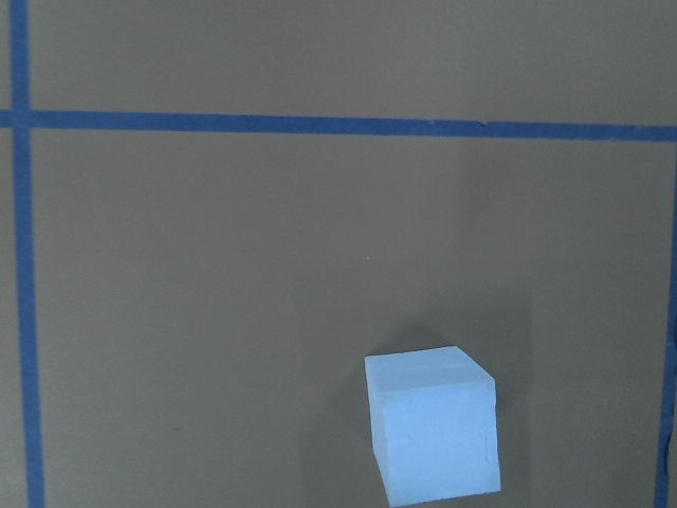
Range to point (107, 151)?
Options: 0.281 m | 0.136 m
0.281 m
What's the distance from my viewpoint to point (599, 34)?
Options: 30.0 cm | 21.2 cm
30.0 cm
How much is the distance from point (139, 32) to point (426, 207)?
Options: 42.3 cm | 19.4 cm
19.4 cm
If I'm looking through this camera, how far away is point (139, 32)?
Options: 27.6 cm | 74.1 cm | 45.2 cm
27.6 cm
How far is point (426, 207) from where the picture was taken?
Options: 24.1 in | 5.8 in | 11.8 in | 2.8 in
11.8 in
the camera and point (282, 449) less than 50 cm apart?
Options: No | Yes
Yes
